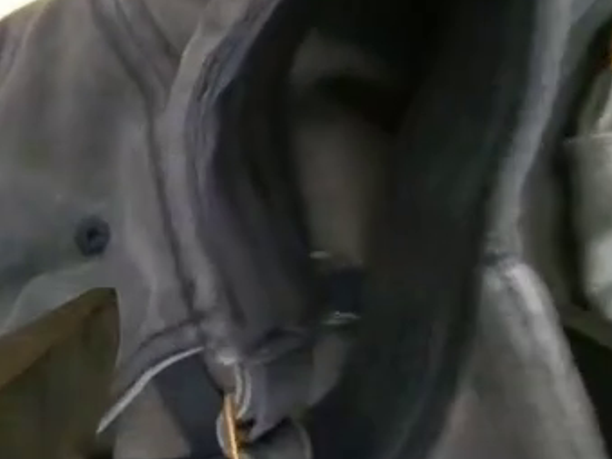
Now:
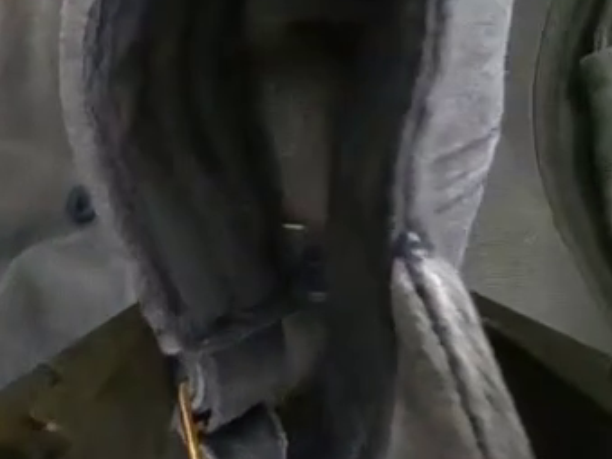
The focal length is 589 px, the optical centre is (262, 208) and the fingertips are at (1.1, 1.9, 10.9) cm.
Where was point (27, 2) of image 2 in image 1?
[55, 40]
